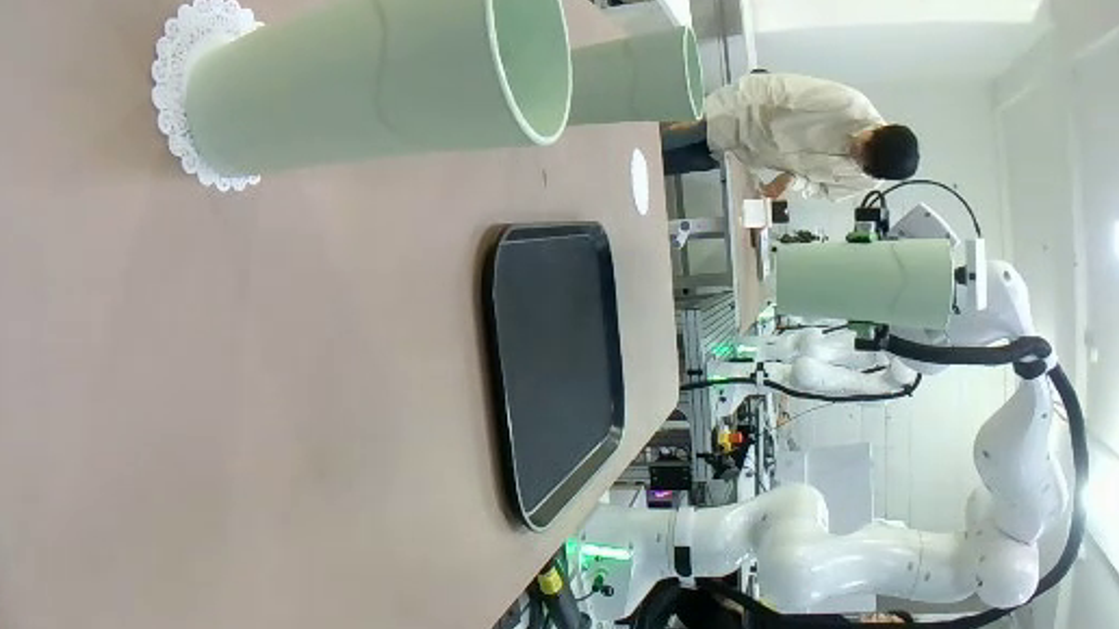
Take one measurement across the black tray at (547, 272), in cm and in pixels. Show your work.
True size ≈ 26.1 cm
Opposite edges: (543, 223), (567, 502)
Apparent size = √((567 − 543)² + (502 − 223)²) = 280 px
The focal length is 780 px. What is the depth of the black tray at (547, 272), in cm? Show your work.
Depth = focal length × true size ÷ apparent size = 780 × 26.1 ÷ 280 = 72.7 cm
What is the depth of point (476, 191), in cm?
55.8
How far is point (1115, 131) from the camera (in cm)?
304.5
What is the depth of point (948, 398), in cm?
440.4
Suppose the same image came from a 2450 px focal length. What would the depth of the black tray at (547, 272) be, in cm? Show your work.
Depth = focal length × true size ÷ apparent size = 2450 × 26.1 ÷ 280 = 228.4 cm
